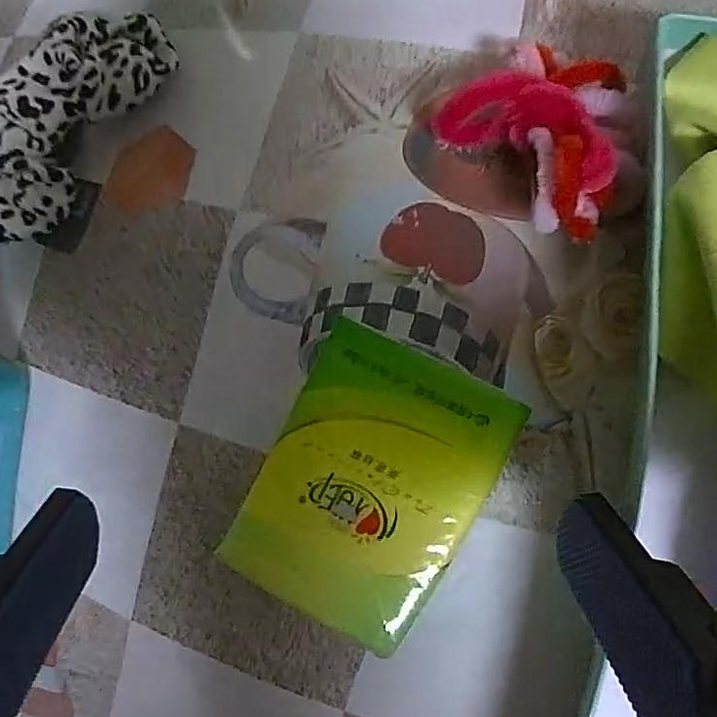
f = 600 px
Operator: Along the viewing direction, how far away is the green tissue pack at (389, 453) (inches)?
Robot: Roughly 4.8 in
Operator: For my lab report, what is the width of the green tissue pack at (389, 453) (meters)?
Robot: Roughly 0.044 m
